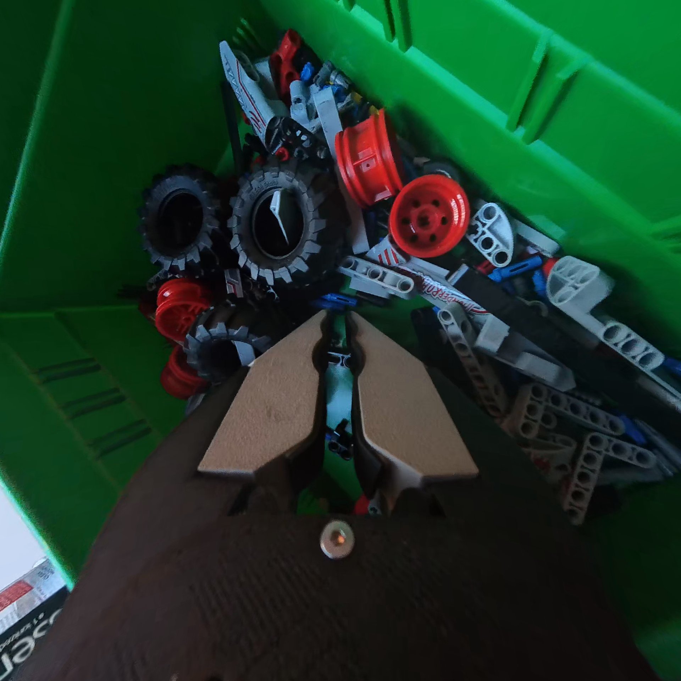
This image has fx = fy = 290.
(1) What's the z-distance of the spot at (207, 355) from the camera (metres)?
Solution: ~0.135 m
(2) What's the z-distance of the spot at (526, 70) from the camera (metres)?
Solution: ~0.064 m
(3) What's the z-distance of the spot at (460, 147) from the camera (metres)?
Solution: ~0.105 m
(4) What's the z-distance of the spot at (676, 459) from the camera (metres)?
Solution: ~0.109 m
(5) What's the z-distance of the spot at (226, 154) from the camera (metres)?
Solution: ~0.167 m
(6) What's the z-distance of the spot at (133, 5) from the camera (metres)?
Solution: ~0.105 m
